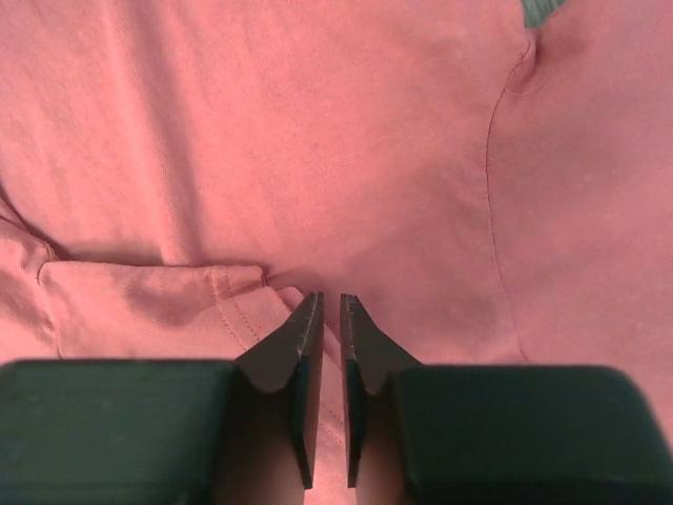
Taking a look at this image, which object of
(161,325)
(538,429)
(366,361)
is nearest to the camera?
(538,429)

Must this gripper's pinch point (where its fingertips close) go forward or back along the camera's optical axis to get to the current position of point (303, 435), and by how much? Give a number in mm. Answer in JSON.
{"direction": "back", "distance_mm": 69}

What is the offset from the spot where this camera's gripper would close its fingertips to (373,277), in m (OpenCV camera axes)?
(0.018, -0.007, 0.025)

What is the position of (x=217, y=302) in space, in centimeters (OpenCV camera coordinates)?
(-5.2, 2.2, 17.7)

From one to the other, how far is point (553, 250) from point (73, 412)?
17.4 cm

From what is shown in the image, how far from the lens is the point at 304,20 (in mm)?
152

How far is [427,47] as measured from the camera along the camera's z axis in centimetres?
15.2

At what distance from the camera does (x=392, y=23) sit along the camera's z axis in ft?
0.494

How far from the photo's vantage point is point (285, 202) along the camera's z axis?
16.9 cm

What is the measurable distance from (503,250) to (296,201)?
0.087 meters

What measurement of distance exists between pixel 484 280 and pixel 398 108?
0.256 ft

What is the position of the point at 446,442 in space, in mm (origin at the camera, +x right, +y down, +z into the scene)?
(8, 14, 31)

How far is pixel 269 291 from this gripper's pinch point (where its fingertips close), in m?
0.034

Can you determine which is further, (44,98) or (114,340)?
(114,340)

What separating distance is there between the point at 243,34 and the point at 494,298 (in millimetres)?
145

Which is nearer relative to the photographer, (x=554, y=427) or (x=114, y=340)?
(x=554, y=427)

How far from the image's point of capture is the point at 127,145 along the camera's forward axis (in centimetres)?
16.6

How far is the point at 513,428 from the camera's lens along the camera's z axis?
32mm

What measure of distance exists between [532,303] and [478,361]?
3.4 centimetres

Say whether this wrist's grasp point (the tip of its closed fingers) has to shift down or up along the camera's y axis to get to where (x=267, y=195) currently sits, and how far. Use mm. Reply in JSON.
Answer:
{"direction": "up", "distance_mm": 41}

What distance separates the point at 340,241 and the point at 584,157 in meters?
0.100

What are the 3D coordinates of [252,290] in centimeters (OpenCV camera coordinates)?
(-3.6, 1.6, 17.5)

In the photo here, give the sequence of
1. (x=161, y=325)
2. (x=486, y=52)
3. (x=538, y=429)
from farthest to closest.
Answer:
(x=161, y=325) > (x=486, y=52) > (x=538, y=429)

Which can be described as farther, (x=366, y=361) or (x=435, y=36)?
(x=435, y=36)

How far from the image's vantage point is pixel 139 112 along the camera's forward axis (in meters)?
0.160

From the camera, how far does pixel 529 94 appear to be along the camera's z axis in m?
0.153

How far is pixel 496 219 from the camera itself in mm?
165
